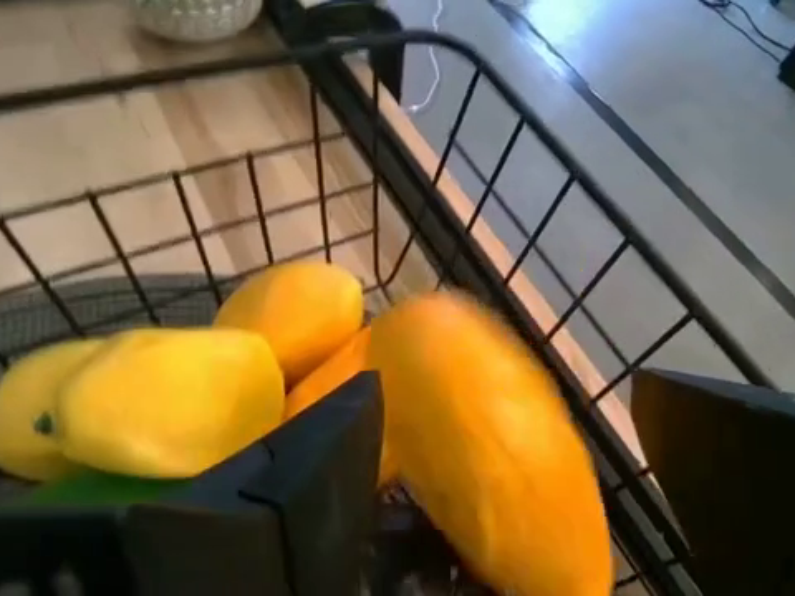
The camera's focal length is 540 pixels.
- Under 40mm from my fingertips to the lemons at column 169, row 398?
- No
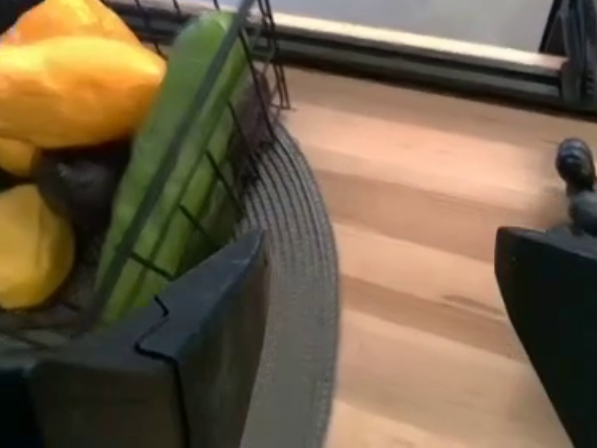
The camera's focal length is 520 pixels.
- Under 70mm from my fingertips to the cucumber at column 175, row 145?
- No
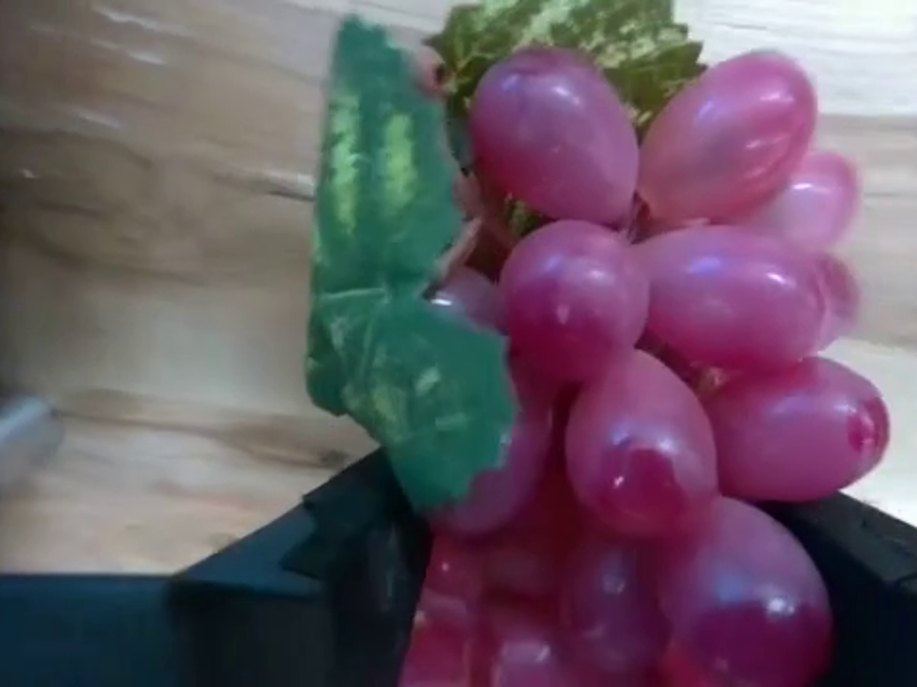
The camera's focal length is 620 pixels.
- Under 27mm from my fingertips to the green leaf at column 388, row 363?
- No
